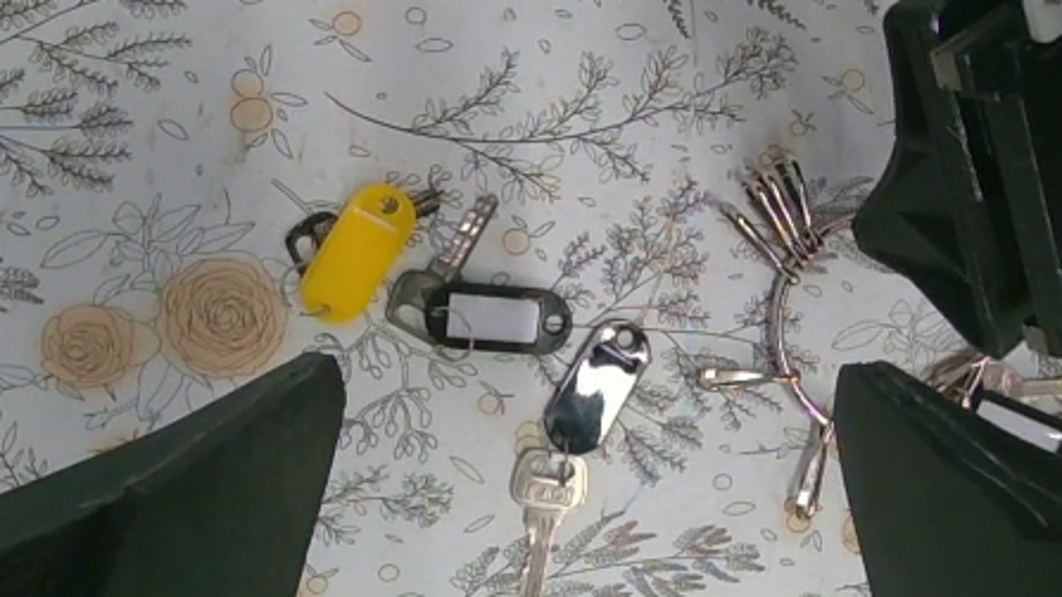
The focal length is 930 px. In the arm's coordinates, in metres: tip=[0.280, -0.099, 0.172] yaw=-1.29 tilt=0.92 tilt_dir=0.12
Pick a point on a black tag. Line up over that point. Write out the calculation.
Black tag: at (488, 312)
Where the gripper would land: (495, 333)
Offset right in the image ≈ -0.002 m
Offset up in the image ≈ 0.007 m
Image right, in the arm's axes = (cos(yaw), sin(yaw)) = (cos(-1.29), sin(-1.29)) = (0.277, -0.961)
Image up, in the arm's axes = (-sin(yaw), cos(yaw)) = (0.961, 0.277)
Move = offset right × image right + offset up × image up = -0.002 × (0.277, -0.961) + 0.007 × (0.961, 0.277) = (0.006, 0.004) m
Target = tip + move = (0.280, -0.099) + (0.006, 0.004) = (0.286, -0.095) m
Length of the move = √(0.006² + 0.004²) = 0.007 m
Already lined up (within 0.02 m)? 0.007 < 0.02, so yes
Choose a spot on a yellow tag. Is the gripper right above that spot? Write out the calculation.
Yellow tag: at (357, 253)
Where the gripper would land: (495, 333)
Offset right in the image ≈ -0.043 m
Offset up in the image ≈ 0.026 m
Image right, in the arm's axes = (cos(yaw), sin(yaw)) = (cos(-1.29), sin(-1.29)) = (0.277, -0.961)
Image up, in the arm's axes = (-sin(yaw), cos(yaw)) = (0.961, 0.277)
Move = offset right × image right + offset up × image up = -0.043 × (0.277, -0.961) + 0.026 × (0.961, 0.277) = (0.013, 0.049) m
Target = tip + move = (0.280, -0.099) + (0.013, 0.049) = (0.293, -0.050) m
Length of the move = √(0.013² + 0.049²) = 0.051 m
Lined up (within 0.02 m)? 0.051 ≥ 0.02, so no
